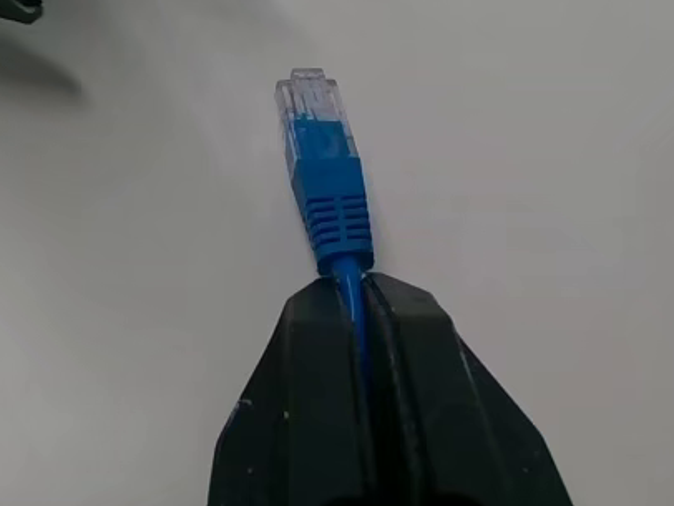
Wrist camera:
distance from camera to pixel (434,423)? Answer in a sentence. From where the picture was taken, pixel (434,423) is about 6.5 cm away.
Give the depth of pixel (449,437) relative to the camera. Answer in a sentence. Pixel (449,437) appears at a camera distance of 6.4 cm.
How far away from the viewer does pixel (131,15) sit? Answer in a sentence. Pixel (131,15) lies at roughly 15.1 cm from the camera.
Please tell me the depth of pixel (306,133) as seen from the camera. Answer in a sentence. The distance from the camera to pixel (306,133) comes out to 11.5 cm.
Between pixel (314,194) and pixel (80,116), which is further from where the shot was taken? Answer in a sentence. Of pixel (80,116) and pixel (314,194), the one with the larger depth is pixel (80,116).
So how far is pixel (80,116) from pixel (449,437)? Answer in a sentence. Pixel (80,116) and pixel (449,437) are 10.5 cm apart.
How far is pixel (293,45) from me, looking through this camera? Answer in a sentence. Relative to the camera, pixel (293,45) sits at a depth of 15.4 cm.
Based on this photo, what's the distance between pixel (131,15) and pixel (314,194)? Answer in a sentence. The Euclidean distance from pixel (131,15) to pixel (314,194) measures 7.8 cm.
